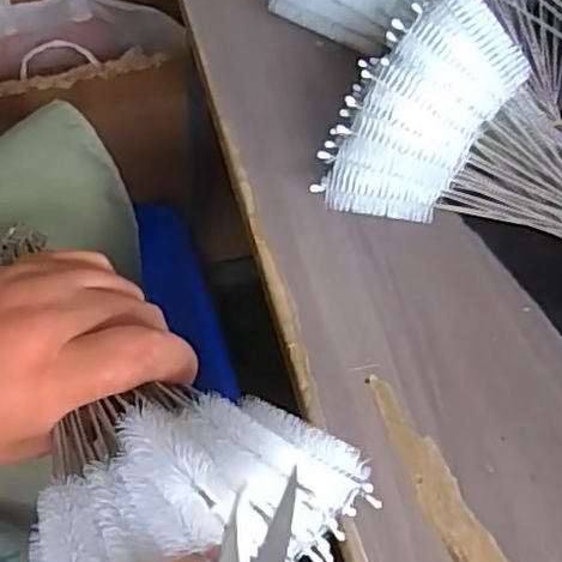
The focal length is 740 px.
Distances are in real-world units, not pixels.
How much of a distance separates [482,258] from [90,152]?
0.252 meters

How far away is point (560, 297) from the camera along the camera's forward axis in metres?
0.388

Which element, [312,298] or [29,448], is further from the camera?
[312,298]

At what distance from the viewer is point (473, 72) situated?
0.336 m

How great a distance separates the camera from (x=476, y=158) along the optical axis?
35.8cm

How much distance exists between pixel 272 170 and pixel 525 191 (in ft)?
0.473

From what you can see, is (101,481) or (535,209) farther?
(535,209)

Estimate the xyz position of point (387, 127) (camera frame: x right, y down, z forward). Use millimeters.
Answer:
(49, -69, 343)

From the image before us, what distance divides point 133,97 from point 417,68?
0.593 metres

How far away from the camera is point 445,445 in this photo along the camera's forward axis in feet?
1.080

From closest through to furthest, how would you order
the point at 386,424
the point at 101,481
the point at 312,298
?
1. the point at 101,481
2. the point at 386,424
3. the point at 312,298

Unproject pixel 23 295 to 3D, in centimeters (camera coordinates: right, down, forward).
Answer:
(-10.0, 0.6, 29.1)

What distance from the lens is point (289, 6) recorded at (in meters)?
0.475

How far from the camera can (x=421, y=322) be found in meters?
0.368

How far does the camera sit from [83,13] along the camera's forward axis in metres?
1.053

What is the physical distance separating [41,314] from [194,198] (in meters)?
0.786

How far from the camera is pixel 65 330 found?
0.920ft

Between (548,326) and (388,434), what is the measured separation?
10.6 centimetres

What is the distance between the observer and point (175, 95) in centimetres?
85.6

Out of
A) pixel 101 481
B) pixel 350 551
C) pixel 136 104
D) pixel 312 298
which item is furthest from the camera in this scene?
pixel 136 104

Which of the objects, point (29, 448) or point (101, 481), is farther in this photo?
point (29, 448)

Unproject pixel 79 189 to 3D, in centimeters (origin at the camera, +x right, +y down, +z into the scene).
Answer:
(-12.2, -5.5, 45.7)

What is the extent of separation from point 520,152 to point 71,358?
0.224m
